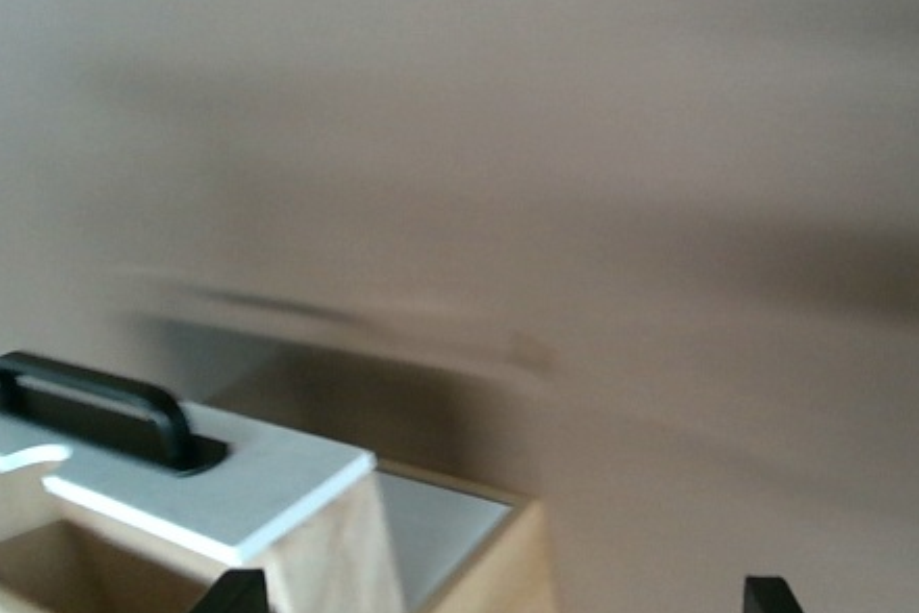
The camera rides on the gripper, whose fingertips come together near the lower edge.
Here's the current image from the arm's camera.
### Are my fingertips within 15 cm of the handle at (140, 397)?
No.

